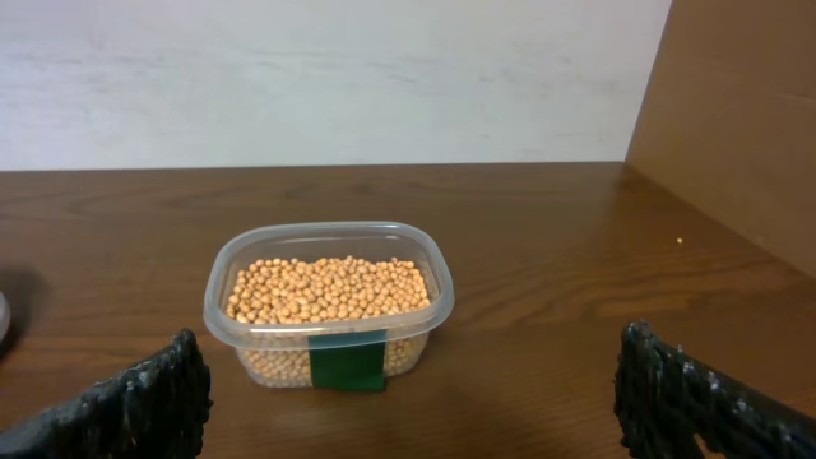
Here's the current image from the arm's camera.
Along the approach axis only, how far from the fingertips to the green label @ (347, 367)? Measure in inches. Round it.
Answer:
Roughly 5 inches
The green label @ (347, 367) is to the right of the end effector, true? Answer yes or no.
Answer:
No
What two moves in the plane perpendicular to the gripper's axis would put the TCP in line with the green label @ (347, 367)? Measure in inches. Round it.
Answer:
Left: 1 inch / down: 5 inches
